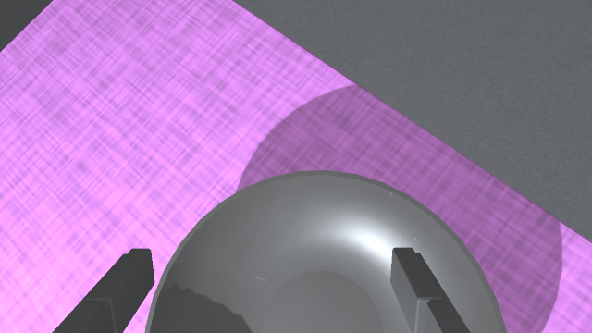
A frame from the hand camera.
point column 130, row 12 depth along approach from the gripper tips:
245mm
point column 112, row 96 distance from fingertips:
255mm
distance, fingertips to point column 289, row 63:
208mm
